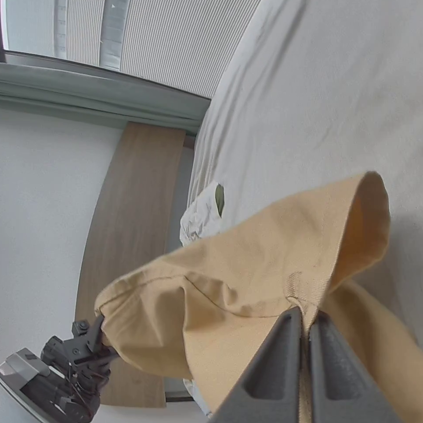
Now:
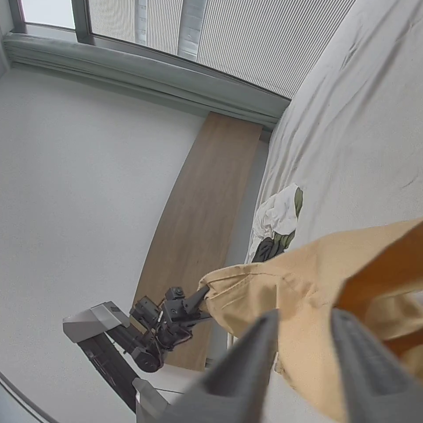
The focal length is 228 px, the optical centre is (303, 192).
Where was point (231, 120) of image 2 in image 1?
[152, 128]
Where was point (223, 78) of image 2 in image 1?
[138, 84]
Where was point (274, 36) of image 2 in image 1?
[188, 33]
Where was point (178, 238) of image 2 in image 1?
[108, 264]
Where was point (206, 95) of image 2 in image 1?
[122, 103]
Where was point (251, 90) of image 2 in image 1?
[169, 93]
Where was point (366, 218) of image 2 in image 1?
[283, 195]
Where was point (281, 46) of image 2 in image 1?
[196, 43]
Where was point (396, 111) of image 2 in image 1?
[303, 69]
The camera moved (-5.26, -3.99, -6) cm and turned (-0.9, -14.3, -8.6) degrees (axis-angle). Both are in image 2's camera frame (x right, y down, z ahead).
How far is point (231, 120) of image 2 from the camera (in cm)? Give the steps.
In image 1: (152, 128)
Lens distortion: too large to triangulate
Depth: about 152.0 cm
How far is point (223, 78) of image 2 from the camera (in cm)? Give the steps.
In image 1: (138, 84)
Lens distortion: too large to triangulate
Depth: about 130.9 cm
